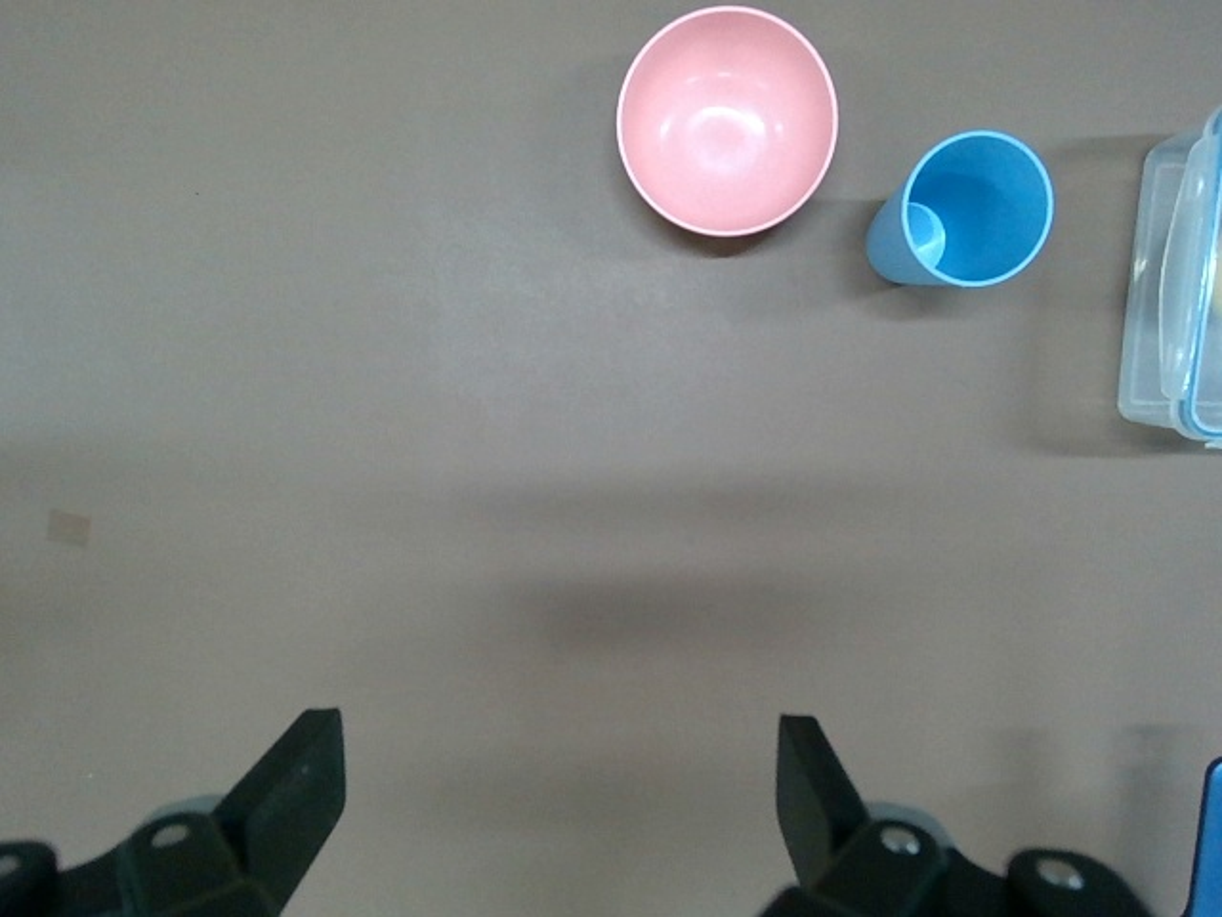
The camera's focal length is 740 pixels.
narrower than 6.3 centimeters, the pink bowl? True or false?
False.
